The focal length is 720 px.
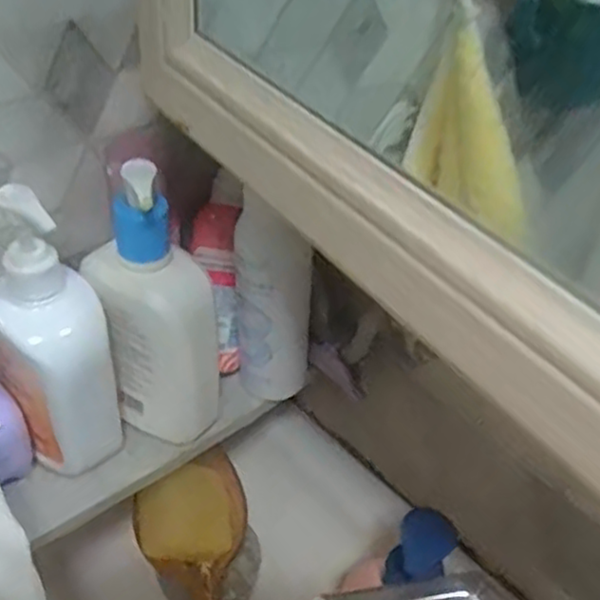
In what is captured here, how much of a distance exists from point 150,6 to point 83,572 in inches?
16.53

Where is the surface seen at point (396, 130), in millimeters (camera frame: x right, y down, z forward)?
(72, -126, 559)

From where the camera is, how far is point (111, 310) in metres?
0.42

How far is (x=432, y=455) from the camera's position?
1.784 ft

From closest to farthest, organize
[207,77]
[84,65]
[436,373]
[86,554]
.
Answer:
[207,77], [84,65], [436,373], [86,554]

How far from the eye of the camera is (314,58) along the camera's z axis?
1.610ft

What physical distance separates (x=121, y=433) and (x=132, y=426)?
0.01 meters

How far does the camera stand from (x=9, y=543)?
0.34 m

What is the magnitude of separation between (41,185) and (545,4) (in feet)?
1.22

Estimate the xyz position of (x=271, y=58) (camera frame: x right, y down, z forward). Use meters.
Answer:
(-0.018, -0.153, 0.474)

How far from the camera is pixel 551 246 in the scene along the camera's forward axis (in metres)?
0.76

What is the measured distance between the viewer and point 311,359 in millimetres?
524

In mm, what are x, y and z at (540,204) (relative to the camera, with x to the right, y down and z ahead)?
(232, -91, 722)

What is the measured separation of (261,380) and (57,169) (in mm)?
191

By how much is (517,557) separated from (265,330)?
0.764ft

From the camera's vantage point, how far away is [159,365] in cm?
44.2

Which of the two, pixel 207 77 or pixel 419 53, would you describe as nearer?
pixel 207 77

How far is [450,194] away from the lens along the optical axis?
1.832 ft

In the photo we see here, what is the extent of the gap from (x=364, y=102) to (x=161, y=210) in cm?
19.9

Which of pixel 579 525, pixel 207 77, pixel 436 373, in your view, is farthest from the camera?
pixel 436 373

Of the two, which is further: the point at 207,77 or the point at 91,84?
the point at 91,84

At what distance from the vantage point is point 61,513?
1.435ft

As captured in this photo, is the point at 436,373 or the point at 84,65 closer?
the point at 84,65
